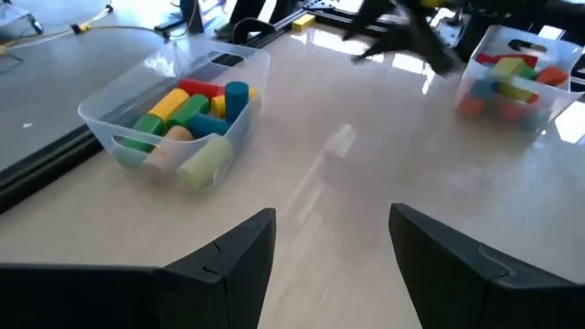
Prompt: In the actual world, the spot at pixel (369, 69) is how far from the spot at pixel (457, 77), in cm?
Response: approx. 16cm

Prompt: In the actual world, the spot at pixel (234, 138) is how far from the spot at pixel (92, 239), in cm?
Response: approx. 17cm

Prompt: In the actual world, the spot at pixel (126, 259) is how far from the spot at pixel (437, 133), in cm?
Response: approx. 41cm

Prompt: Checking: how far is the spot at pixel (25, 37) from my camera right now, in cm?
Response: approx. 237cm

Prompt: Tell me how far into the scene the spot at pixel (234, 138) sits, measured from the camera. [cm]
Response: approx. 33cm

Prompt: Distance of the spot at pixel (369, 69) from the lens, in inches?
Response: approx. 21in

